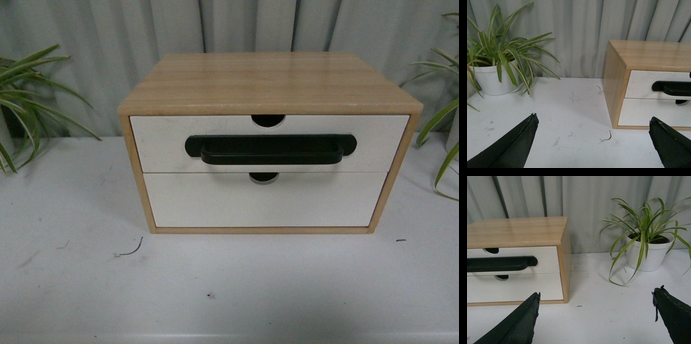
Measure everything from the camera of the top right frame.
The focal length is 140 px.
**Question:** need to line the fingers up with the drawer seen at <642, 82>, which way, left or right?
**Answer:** Right, I think.

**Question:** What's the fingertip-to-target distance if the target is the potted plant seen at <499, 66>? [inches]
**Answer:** The fingertips are 16.1 inches from the potted plant seen at <499, 66>.

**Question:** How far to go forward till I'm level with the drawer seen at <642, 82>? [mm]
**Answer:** Something like 218 millimetres.

